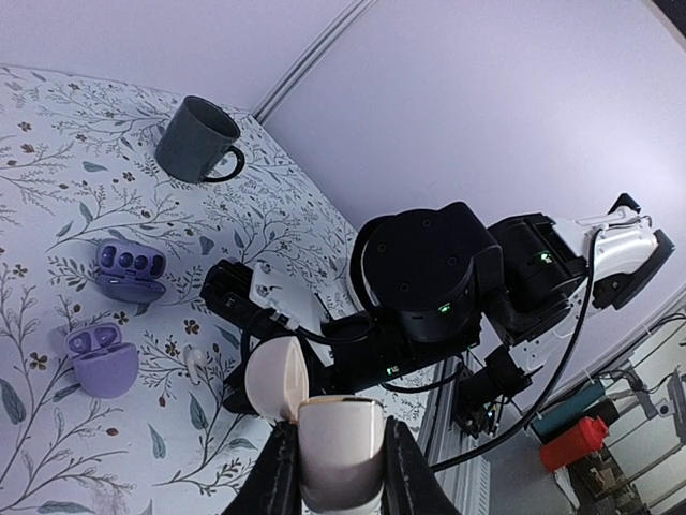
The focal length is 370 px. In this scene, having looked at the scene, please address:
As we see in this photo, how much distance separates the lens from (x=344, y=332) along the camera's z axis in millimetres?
251

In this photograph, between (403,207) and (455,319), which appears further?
(403,207)

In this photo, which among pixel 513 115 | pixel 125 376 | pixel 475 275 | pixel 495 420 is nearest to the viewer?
pixel 475 275

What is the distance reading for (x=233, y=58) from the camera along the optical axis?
0.65m

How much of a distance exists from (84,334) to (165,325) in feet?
0.28

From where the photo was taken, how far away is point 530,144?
687mm

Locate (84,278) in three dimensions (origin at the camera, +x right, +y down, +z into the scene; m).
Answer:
(-0.210, 0.021, 0.249)

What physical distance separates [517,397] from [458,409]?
14.34 inches

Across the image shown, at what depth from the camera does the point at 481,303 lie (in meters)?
0.21

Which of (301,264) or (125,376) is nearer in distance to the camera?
(125,376)

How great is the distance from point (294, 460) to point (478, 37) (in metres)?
0.86

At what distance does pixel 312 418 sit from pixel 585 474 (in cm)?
509.0

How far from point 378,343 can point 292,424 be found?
0.16m

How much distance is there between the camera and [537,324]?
218mm

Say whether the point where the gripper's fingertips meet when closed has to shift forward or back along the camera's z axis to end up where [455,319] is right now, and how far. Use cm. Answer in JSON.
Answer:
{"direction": "forward", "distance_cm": 9.4}

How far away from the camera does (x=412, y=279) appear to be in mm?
177

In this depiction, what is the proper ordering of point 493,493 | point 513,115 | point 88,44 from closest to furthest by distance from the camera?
1. point 88,44
2. point 493,493
3. point 513,115

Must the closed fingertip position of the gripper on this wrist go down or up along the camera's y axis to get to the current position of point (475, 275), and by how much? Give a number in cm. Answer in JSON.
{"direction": "up", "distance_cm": 4.0}

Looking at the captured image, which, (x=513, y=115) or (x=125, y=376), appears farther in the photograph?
(x=513, y=115)

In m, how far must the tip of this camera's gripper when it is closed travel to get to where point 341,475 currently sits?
0.02

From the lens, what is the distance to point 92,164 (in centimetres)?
33.3

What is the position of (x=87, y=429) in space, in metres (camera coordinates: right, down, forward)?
(-0.163, 0.114, 0.177)

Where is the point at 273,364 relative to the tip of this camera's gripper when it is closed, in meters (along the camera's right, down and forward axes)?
(-0.018, -0.022, 0.001)

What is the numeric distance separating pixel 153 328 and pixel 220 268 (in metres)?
0.12

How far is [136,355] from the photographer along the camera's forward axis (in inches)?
8.67

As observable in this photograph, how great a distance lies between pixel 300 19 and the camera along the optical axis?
68.0cm

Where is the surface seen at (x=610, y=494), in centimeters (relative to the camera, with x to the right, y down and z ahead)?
(337.9, 301.1, 298.9)
